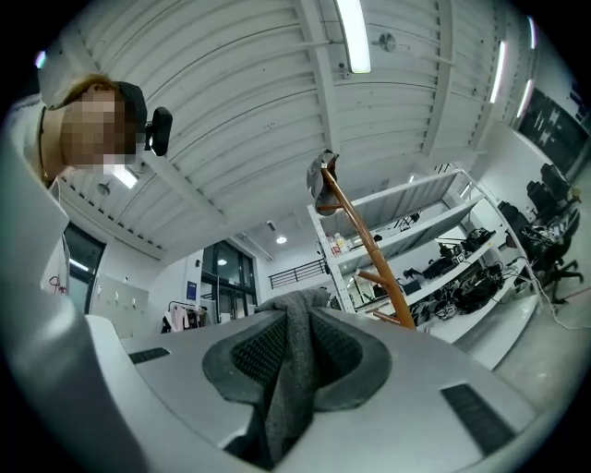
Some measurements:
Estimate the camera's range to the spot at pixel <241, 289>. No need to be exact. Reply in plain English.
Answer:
Its depth is about 17ft.
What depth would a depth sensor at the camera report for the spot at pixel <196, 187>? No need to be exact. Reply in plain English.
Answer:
I'd say 5ft.
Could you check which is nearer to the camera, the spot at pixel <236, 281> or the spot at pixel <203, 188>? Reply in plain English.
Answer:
That would be the spot at pixel <203, 188>.
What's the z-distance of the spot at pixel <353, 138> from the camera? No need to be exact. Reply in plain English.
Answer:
Depth: 5ft.
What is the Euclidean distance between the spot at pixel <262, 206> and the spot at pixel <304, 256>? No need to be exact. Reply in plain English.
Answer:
Around 14ft.
